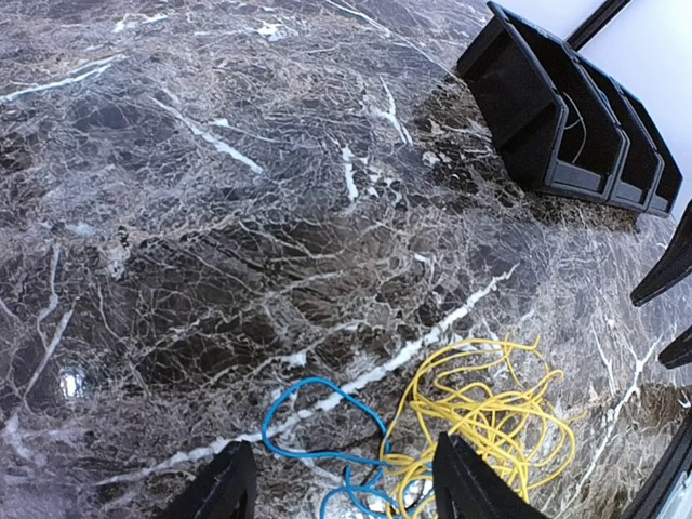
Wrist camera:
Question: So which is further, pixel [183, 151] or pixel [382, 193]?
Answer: Pixel [382, 193].

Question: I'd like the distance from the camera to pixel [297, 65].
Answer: 0.243m.

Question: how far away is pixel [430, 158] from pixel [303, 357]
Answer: 0.167m.

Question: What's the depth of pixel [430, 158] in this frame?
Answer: 0.253m.

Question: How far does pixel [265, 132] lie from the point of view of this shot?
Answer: 0.208m.

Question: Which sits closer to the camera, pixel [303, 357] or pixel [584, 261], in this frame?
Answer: Pixel [303, 357].

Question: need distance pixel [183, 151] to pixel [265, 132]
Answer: 0.051m.

